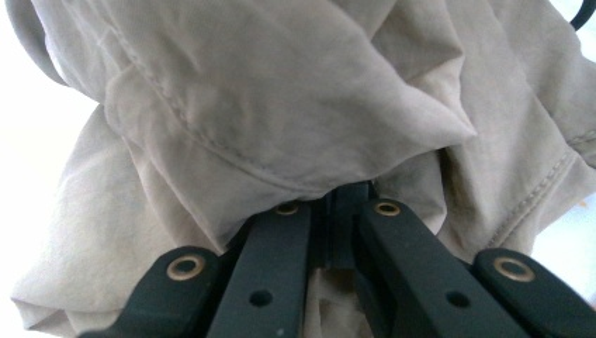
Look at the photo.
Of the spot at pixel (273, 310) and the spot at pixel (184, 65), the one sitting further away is the spot at pixel (184, 65).
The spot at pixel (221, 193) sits 7.5cm from the camera.
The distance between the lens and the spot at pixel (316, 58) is 6.7cm.
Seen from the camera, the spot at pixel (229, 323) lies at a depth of 4.7cm.
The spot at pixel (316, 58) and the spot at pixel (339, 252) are 5.1cm apart.
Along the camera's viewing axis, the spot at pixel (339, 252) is 8.4cm out.
